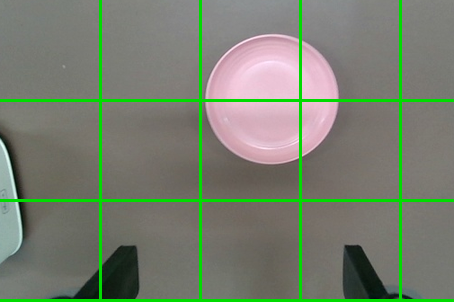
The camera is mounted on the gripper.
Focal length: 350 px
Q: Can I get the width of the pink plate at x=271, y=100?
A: ~7.9 inches
